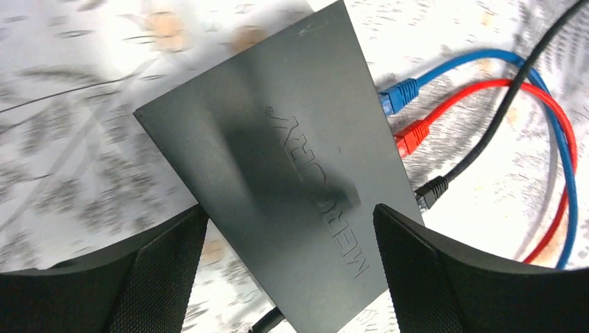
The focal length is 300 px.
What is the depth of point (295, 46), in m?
0.125
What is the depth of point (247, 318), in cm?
17.7
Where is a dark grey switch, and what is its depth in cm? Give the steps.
Position in the image: (292, 180)
Endpoints: (219, 230), (391, 134)
Size in the image = sqrt((391 - 219)^2 + (230 - 134)^2) = 197 px
Physical size ≈ 9.7 cm
Distance = focal length * physical size / size in the image = 300 * 9.7 / 197 = 14.8 cm
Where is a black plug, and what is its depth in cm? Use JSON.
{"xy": [432, 191], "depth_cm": 19.4}
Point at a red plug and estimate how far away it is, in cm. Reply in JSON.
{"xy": [415, 134], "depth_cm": 17.9}
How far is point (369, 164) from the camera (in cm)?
15.3
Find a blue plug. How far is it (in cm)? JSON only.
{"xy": [401, 94], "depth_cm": 17.0}
